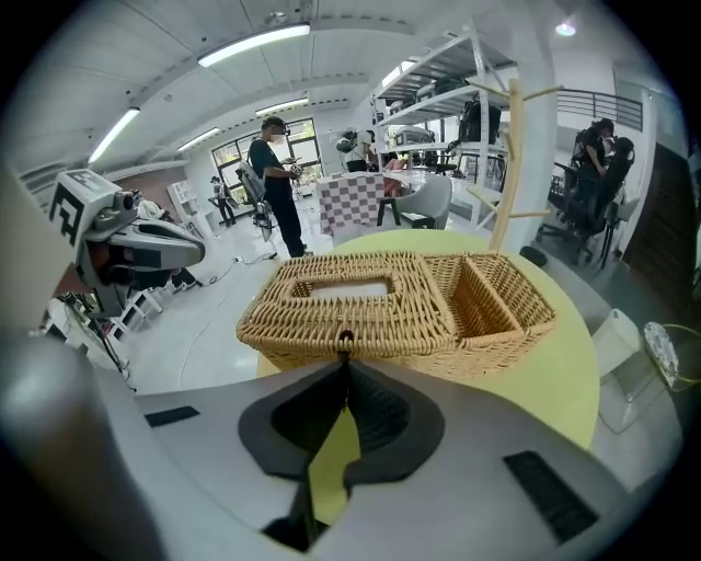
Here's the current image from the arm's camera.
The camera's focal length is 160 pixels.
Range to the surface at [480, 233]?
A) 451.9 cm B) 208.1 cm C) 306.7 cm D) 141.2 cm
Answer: D) 141.2 cm
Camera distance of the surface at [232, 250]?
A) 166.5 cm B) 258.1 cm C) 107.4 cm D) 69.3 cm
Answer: B) 258.1 cm
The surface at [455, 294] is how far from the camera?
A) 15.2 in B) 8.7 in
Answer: B) 8.7 in
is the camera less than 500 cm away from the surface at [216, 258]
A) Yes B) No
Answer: A) Yes
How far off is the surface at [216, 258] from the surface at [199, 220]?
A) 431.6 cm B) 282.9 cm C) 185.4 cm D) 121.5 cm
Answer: B) 282.9 cm
